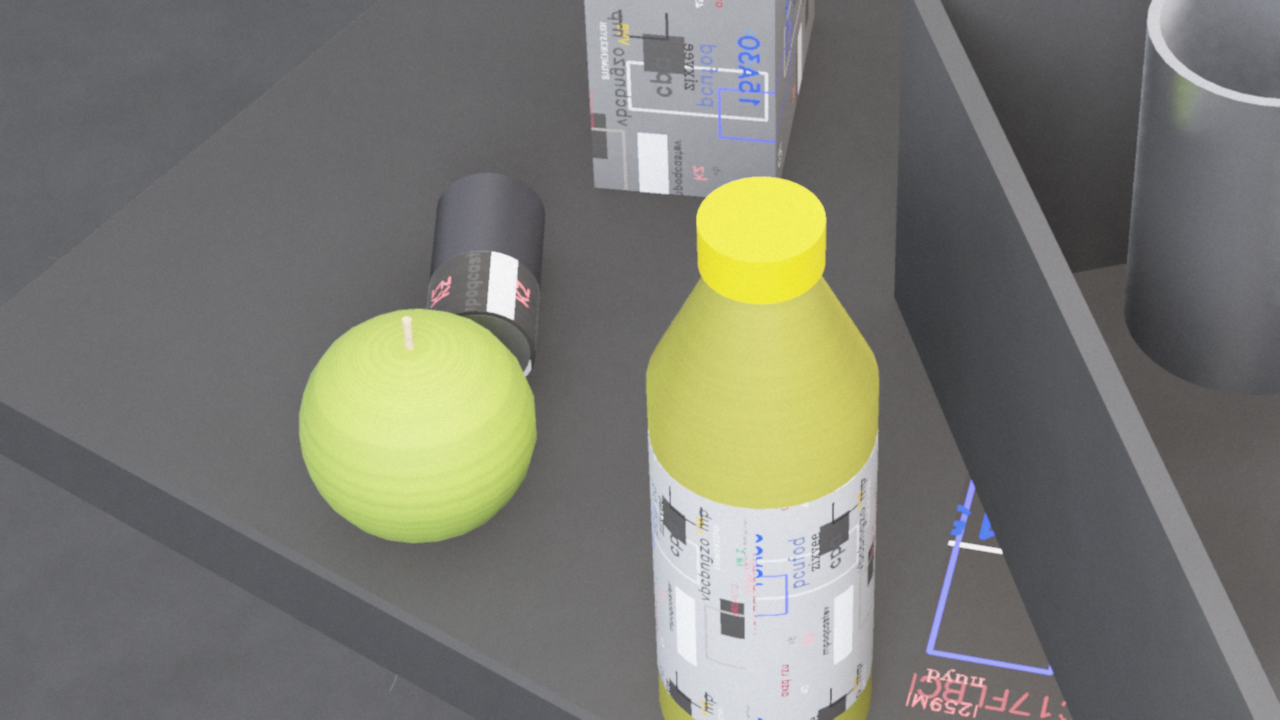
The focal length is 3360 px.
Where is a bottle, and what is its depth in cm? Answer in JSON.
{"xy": [763, 474], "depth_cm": 80.3}
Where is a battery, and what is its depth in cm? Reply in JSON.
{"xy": [490, 259], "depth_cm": 98.0}
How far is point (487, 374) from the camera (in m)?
0.914
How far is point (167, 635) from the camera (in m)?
2.003
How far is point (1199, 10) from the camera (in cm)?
87.5
